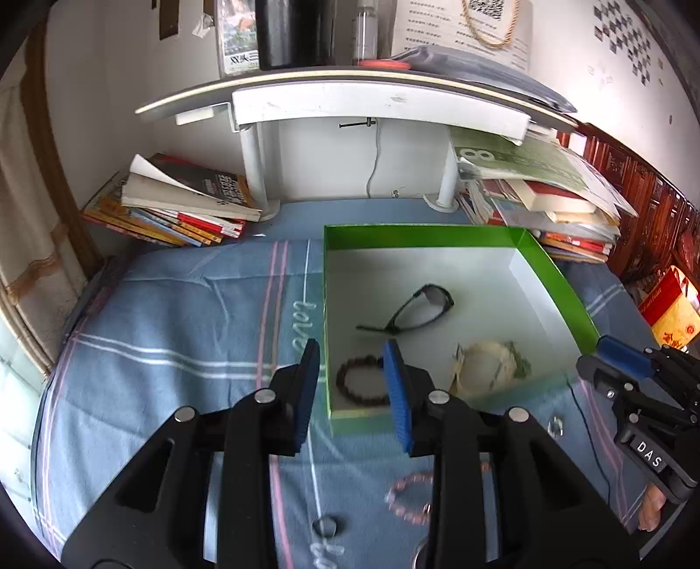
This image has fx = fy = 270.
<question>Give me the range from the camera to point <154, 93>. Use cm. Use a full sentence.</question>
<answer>Point <154, 93> sits 29.7cm from the camera.</answer>
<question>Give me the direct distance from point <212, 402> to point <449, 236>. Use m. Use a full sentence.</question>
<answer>The direct distance between point <212, 402> and point <449, 236> works out to 0.321m.</answer>
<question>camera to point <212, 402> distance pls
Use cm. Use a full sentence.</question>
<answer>In camera coordinates, point <212, 402> has a depth of 21.3cm.</answer>
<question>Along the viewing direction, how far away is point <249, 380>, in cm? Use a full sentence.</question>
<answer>Point <249, 380> is at a depth of 23.4cm.</answer>
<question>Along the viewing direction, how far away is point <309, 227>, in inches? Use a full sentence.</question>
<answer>In camera coordinates, point <309, 227> has a depth of 16.8in.</answer>
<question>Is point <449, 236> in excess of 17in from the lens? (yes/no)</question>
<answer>No.</answer>
